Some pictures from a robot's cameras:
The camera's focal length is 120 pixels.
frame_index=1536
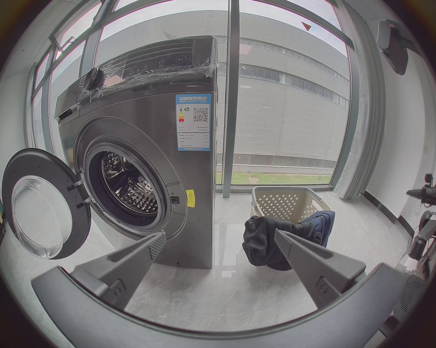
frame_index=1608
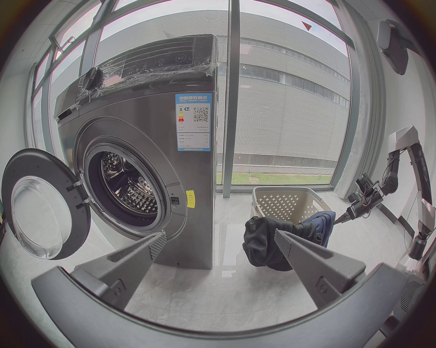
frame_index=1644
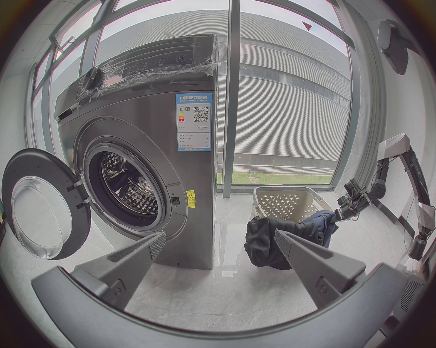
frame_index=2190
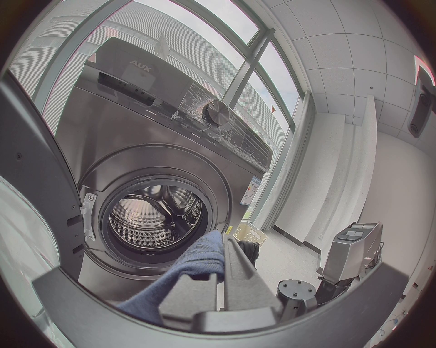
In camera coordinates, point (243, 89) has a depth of 993 mm.
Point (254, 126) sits 1335 mm from the camera.
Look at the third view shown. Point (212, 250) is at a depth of 391 mm.
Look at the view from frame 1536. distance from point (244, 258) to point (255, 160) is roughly 825 mm
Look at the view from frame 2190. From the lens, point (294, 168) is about 1740 mm away.
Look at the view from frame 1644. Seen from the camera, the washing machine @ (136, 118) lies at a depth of 199 mm.
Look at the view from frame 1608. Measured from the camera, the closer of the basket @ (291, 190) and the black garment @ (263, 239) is the black garment.
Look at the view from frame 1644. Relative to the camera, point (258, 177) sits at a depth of 1164 mm.
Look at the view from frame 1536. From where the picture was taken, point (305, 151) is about 1056 mm away.
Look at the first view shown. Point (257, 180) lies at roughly 1184 mm from the camera.
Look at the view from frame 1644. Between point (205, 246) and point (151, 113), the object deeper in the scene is point (205, 246).
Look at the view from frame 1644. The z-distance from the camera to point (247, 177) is 1157 mm.
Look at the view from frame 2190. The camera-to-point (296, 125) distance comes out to 1689 mm.
